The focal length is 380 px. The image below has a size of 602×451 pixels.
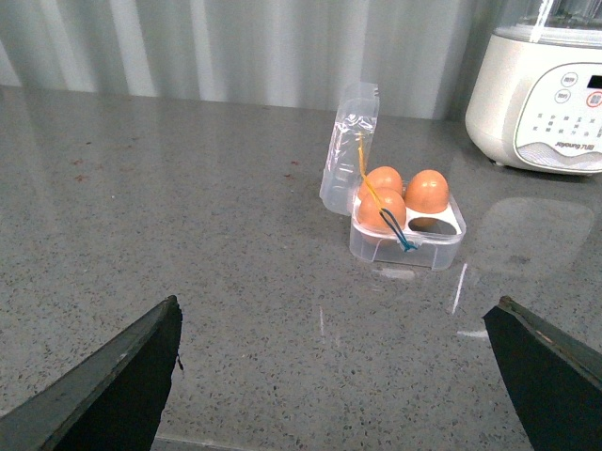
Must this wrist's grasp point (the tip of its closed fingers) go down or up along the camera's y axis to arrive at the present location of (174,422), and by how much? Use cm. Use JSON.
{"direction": "down", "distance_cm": 8.5}

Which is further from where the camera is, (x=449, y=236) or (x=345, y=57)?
(x=345, y=57)

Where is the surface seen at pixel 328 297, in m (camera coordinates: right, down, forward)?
(0.022, 0.052, 0.297)

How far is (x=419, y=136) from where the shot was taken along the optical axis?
65.9cm

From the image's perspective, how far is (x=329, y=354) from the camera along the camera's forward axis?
25.0 cm

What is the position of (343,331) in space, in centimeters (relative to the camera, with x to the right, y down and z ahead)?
(3.1, 7.1, 26.8)

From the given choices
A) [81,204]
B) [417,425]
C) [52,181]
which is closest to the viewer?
[417,425]

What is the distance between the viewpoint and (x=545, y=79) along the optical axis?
1.487ft

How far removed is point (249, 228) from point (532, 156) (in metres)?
0.393

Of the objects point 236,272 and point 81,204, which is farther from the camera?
point 81,204

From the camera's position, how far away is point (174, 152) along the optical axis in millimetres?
533

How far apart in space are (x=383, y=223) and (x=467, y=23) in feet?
1.817

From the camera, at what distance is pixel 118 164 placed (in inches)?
19.25

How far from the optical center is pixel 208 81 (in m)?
0.759

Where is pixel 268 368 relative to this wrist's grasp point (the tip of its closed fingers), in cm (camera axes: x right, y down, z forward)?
(-2.9, 6.6, 13.7)

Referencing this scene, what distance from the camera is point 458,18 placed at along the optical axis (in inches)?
26.04

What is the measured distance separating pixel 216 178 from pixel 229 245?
0.152 metres

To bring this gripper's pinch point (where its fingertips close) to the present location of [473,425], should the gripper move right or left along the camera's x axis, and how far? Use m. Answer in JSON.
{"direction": "right", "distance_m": 0.090}

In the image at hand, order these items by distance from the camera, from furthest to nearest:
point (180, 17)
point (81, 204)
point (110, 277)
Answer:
point (180, 17), point (81, 204), point (110, 277)

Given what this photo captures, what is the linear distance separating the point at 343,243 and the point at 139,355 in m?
0.293

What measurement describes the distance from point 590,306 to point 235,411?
291 millimetres

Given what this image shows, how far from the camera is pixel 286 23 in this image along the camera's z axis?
0.691 m

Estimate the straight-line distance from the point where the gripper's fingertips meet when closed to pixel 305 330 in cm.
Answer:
17.2

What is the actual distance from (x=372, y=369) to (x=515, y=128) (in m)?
0.408

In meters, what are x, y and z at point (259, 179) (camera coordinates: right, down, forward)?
(-0.052, -0.064, 0.471)

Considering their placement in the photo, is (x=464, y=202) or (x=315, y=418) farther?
(x=464, y=202)

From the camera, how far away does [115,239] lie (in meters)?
0.349
